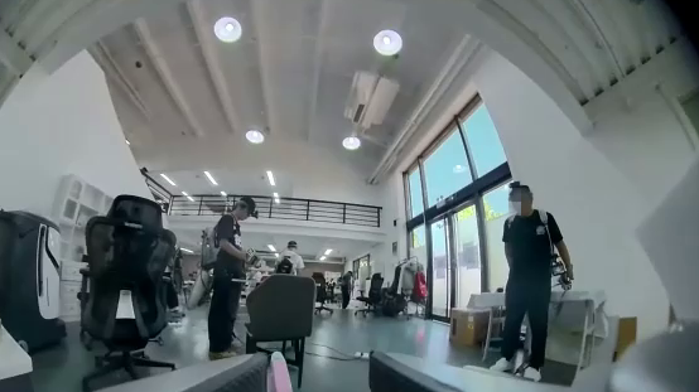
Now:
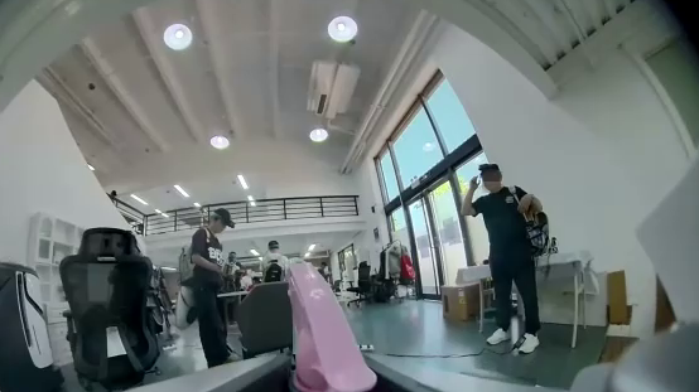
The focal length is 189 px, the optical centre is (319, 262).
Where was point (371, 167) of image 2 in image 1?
[399, 181]
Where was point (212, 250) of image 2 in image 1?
[237, 237]
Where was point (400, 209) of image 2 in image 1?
[422, 227]
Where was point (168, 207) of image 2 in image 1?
[195, 191]
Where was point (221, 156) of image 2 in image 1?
[254, 150]
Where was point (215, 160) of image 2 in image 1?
[247, 153]
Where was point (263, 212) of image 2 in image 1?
[286, 210]
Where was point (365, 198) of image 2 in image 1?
[388, 211]
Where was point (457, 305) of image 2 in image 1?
[464, 330]
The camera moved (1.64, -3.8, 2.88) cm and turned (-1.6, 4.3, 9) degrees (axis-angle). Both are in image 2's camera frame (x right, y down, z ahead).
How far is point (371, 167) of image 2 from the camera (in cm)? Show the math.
Same point in image 1: (399, 181)
Lens distortion: too large to triangulate
Estimated depth ~ 527.6 cm
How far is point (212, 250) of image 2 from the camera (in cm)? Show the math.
Same point in image 1: (237, 237)
Lens distortion: too large to triangulate
Estimated depth ~ 158.4 cm
